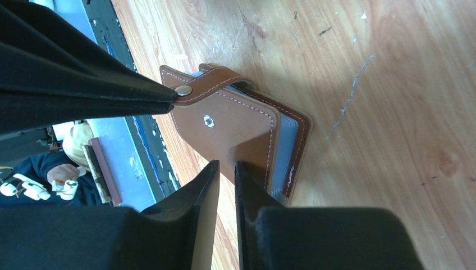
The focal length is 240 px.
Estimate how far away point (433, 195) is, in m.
0.094
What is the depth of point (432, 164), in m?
0.091
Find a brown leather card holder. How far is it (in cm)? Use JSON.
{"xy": [227, 118], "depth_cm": 13.6}
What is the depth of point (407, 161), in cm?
9.7
